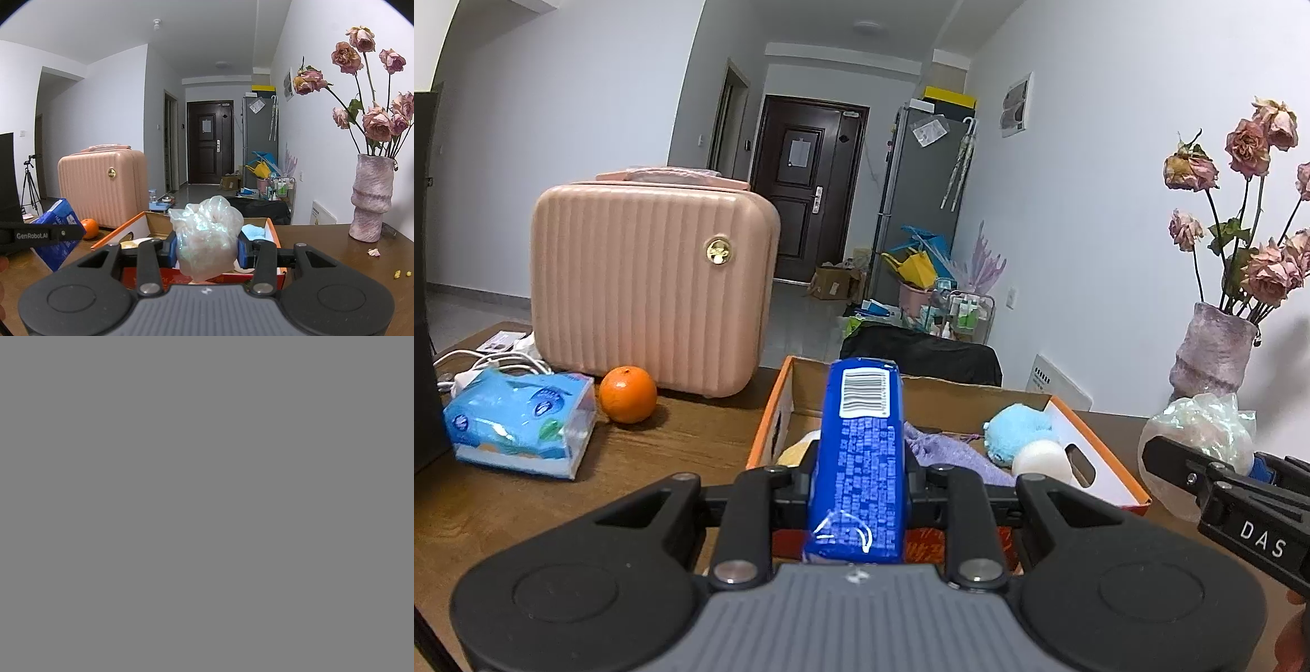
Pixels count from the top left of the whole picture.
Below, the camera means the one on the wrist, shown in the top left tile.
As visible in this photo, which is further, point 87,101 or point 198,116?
point 198,116

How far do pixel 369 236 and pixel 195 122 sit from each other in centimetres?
474.6

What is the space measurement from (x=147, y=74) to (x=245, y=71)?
2.253 m

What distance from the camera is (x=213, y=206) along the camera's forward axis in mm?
126

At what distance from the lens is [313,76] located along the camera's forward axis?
278mm

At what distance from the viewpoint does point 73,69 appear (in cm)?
229.6

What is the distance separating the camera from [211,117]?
182.28 inches

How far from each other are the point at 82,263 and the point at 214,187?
15.184 feet

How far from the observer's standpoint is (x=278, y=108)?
2.681m

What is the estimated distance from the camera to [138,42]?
2257 millimetres

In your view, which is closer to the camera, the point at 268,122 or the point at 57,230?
the point at 57,230

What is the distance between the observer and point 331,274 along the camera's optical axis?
56 mm

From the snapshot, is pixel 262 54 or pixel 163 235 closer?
pixel 163 235

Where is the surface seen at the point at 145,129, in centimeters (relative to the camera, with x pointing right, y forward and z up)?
(-93.2, 273.2, 85.8)

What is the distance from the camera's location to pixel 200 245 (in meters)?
0.108

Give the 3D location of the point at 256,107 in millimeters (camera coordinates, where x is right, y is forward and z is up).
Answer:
(762, 2757, 1245)

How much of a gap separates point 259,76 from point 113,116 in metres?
2.735
